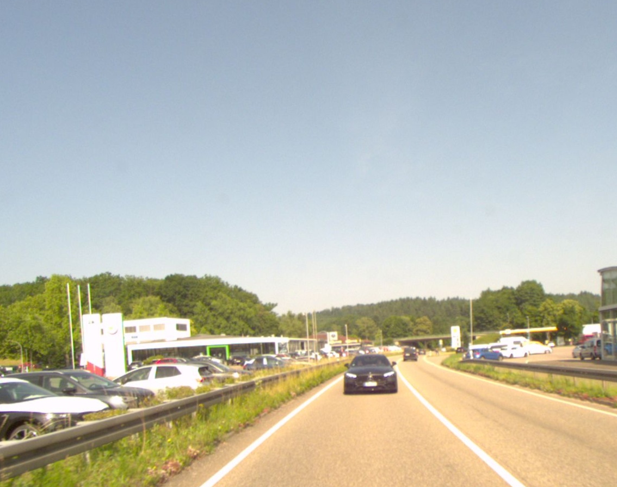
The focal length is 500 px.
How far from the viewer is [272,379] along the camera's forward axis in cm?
1616

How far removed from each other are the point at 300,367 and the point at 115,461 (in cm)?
1716

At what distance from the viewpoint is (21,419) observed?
849cm

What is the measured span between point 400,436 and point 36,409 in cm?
659

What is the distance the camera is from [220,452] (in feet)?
26.4

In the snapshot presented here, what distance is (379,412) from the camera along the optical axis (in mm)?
11994

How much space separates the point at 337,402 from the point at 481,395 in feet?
16.1

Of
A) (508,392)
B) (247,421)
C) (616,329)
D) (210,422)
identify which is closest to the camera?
(210,422)

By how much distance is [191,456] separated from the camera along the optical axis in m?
7.24

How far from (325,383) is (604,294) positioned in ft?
74.4

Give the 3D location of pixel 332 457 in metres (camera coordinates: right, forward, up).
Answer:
(0.38, 7.26, -3.34)

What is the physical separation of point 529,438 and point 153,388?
12.4 metres

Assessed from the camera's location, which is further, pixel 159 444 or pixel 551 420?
pixel 551 420

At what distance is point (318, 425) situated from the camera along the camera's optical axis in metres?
10.6

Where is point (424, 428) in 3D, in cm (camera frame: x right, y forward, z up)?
(238, 938, -373)

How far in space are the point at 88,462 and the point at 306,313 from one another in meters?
43.9

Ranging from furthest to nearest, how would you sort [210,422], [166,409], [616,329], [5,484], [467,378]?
[616,329]
[467,378]
[210,422]
[166,409]
[5,484]

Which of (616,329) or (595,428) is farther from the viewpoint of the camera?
(616,329)

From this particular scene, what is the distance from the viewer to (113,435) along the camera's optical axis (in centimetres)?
601

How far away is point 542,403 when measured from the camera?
12872 millimetres

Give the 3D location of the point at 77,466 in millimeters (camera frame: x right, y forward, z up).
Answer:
(-2475, 5210, -2393)

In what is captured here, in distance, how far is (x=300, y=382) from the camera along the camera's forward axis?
19.2 metres

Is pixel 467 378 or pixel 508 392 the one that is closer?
pixel 508 392
